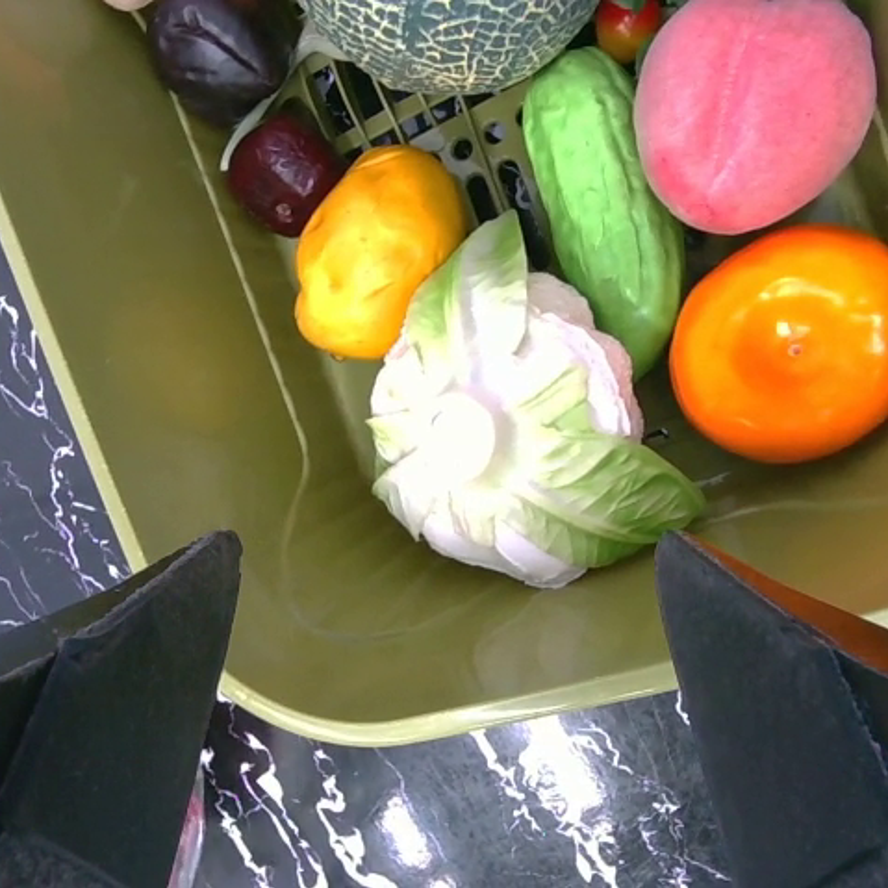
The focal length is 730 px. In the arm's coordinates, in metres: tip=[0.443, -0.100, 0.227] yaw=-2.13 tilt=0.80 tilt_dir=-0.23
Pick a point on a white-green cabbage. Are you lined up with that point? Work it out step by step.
White-green cabbage: at (503, 410)
Spot straight below the gripper: (545, 473)
Error right in the picture ≈ -0.015 m
Error up in the picture ≈ 0.022 m
Picture right, in the arm's axes = (cos(yaw), sin(yaw)) = (cos(-2.13), sin(-2.13)) = (-0.531, -0.848)
Picture up, in the arm's axes = (-sin(yaw), cos(yaw)) = (0.848, -0.531)
Move = error right · picture right + error up · picture up = -0.015 · (-0.531, -0.848) + 0.022 · (0.848, -0.531) = (0.027, 0.001) m
Target = tip + move = (0.443, -0.100) + (0.027, 0.001) = (0.470, -0.099) m
Distance to move = √(0.027² + 0.001²) = 0.027 m
Lined up (within 0.02 m)? 0.027 ≥ 0.02, so no
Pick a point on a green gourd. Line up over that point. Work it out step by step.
Green gourd: at (597, 175)
Spot straight below the gripper: (545, 473)
Error right in the picture ≈ 0.012 m
Error up in the picture ≈ 0.105 m
Picture right, in the arm's axes = (cos(yaw), sin(yaw)) = (cos(-2.13), sin(-2.13)) = (-0.531, -0.848)
Picture up, in the arm's axes = (-sin(yaw), cos(yaw)) = (0.848, -0.531)
Move = error right · picture right + error up · picture up = 0.012 · (-0.531, -0.848) + 0.105 · (0.848, -0.531) = (0.083, -0.066) m
Target = tip + move = (0.443, -0.100) + (0.083, -0.066) = (0.526, -0.166) m
Distance to move = √(0.083² + (-0.066)²) = 0.106 m
Lined up before the move (within 0.02 m)? 0.106 ≥ 0.02, so no
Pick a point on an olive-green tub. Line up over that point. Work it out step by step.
Olive-green tub: at (190, 373)
Spot straight below the gripper: (545, 473)
Error right in the picture ≈ -0.134 m
Error up in the picture ≈ 0.034 m
Picture right, in the arm's axes = (cos(yaw), sin(yaw)) = (cos(-2.13), sin(-2.13)) = (-0.531, -0.848)
Picture up, in the arm's axes = (-sin(yaw), cos(yaw)) = (0.848, -0.531)
Move = error right · picture right + error up · picture up = -0.134 · (-0.531, -0.848) + 0.034 · (0.848, -0.531) = (0.100, 0.096) m
Target = tip + move = (0.443, -0.100) + (0.100, 0.096) = (0.543, -0.004) m
Distance to move = √(0.100² + 0.096²) = 0.139 m
Lined up before the move (within 0.02 m)? 0.139 ≥ 0.02, so no
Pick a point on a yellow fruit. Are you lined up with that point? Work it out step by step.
Yellow fruit: at (373, 241)
Spot straight below the gripper: (545, 473)
Error right in the picture ≈ -0.072 m
Error up in the picture ≈ 0.085 m
Picture right, in the arm's axes = (cos(yaw), sin(yaw)) = (cos(-2.13), sin(-2.13)) = (-0.531, -0.848)
Picture up, in the arm's axes = (-sin(yaw), cos(yaw)) = (0.848, -0.531)
Move = error right · picture right + error up · picture up = -0.072 · (-0.531, -0.848) + 0.085 · (0.848, -0.531) = (0.110, 0.016) m
Target = tip + move = (0.443, -0.100) + (0.110, 0.016) = (0.553, -0.084) m
Distance to move = √(0.110² + 0.016²) = 0.111 m
Lined up (within 0.02 m)? 0.111 ≥ 0.02, so no
